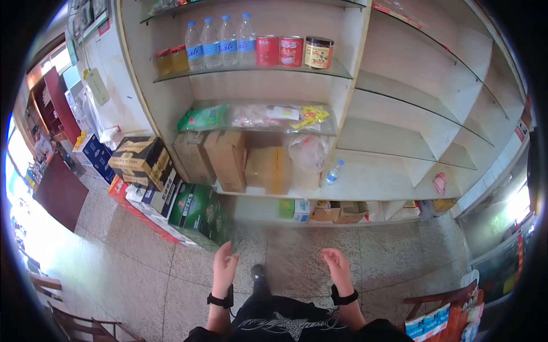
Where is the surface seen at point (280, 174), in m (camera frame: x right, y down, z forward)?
(0.034, 0.020, 0.966)

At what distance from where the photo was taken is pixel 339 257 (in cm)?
39.0

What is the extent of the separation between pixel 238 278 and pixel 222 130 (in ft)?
3.743

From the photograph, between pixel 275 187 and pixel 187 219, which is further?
pixel 275 187

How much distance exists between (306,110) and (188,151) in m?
0.621

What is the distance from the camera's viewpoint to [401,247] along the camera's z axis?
1.268m

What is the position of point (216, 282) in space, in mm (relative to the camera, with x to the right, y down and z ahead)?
(-140, 270, 346)

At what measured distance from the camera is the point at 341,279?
13.70 inches

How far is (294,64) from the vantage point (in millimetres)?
533

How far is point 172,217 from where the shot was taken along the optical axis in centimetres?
80.5

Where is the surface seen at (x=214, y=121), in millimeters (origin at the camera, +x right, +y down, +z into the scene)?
(-260, -217, 717)

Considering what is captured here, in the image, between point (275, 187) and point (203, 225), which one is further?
point (275, 187)

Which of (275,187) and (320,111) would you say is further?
(275,187)

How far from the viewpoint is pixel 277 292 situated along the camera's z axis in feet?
3.624

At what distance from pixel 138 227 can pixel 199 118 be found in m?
1.511

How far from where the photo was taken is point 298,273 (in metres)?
1.219

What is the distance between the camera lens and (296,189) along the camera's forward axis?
982mm

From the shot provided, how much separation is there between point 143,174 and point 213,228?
51.7cm

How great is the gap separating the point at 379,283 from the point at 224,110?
174.4 centimetres

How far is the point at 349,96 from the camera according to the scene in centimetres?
59.5

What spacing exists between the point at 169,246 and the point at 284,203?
111.6cm
